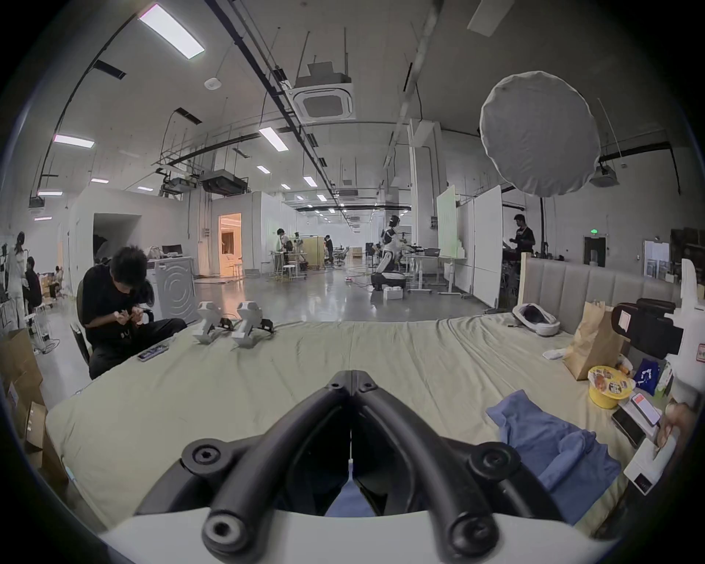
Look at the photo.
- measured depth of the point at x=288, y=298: 3.79 m
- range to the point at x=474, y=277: 3.19 m
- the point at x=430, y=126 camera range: 3.29 m
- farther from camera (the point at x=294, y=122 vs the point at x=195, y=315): the point at x=294, y=122
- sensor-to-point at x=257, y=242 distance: 6.45 m
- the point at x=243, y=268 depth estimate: 6.58 m
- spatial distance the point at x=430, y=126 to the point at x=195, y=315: 5.21 m
